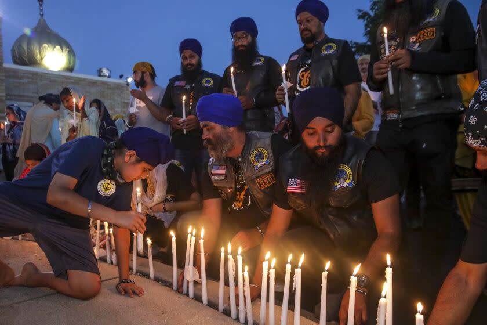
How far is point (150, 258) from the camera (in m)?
3.35
